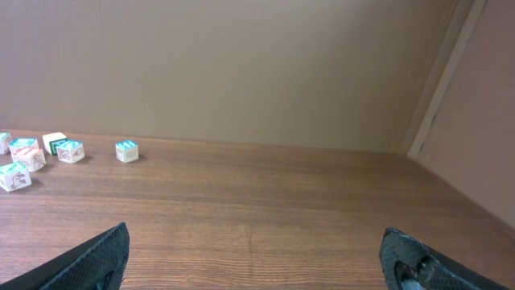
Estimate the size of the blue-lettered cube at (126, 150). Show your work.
Real span ~ 4.2 cm
Edges: (125, 140), (128, 162)
Span in pixels = sqrt((128 - 125)**2 + (162 - 140)**2) = 22 px
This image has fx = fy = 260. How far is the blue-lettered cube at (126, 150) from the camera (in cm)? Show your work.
Distance = focal length * real span / span in pixels = 260 * 4.2 / 22 = 49.6 cm
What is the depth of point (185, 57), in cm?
55.6
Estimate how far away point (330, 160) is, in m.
0.63
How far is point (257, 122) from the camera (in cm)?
64.2
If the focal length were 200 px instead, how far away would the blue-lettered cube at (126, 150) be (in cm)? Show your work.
Distance = focal length * real span / span in pixels = 200 * 4.2 / 22 = 38.2 cm
